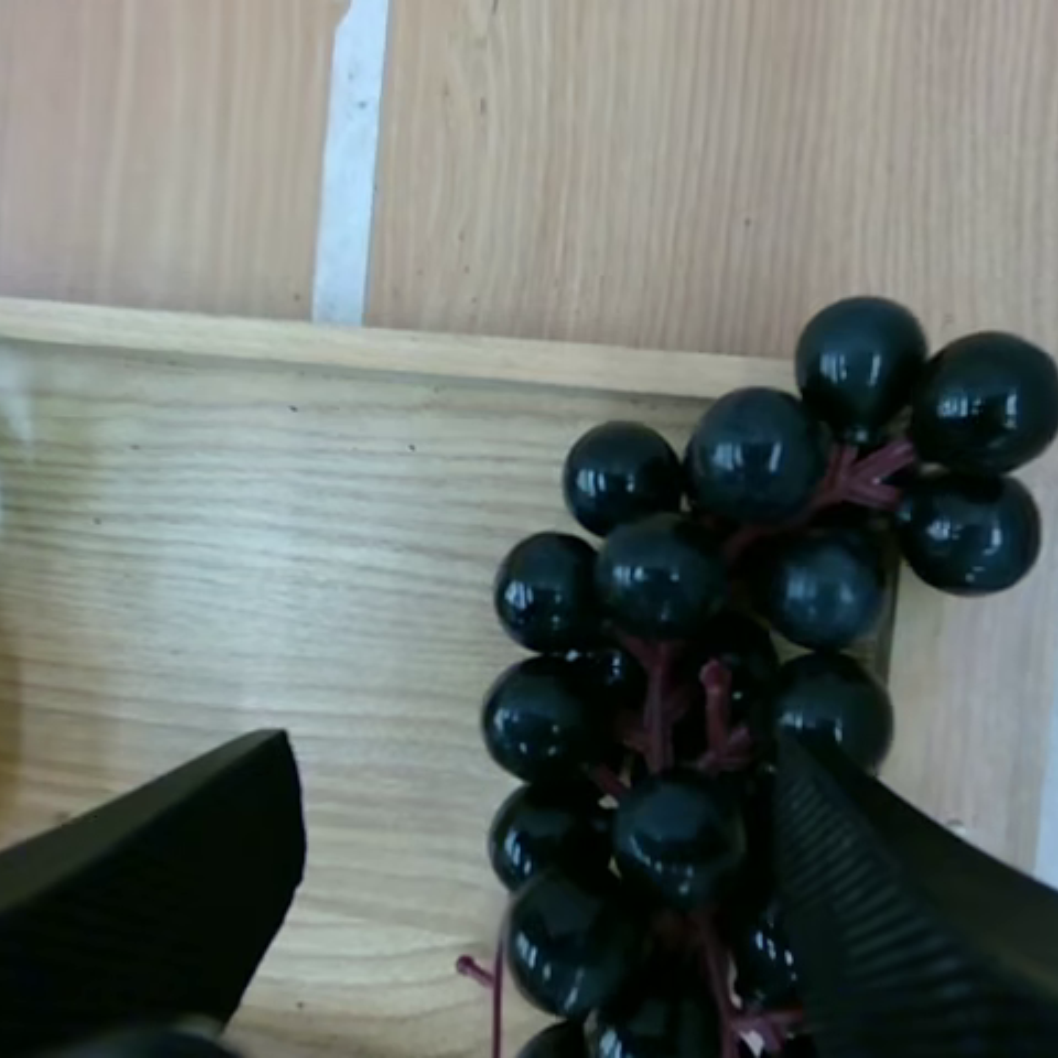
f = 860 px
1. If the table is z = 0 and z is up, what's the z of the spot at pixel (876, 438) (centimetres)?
4.4cm
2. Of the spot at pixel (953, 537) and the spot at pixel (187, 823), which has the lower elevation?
the spot at pixel (953, 537)
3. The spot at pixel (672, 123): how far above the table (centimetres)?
0.0cm
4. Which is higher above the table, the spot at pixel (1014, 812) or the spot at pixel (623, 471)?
the spot at pixel (623, 471)
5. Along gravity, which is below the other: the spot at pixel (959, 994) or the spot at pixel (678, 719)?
the spot at pixel (678, 719)
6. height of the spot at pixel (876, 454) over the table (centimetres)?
4.4cm
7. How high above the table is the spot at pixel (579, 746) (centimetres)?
4.5cm
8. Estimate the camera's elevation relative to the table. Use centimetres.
18.1cm
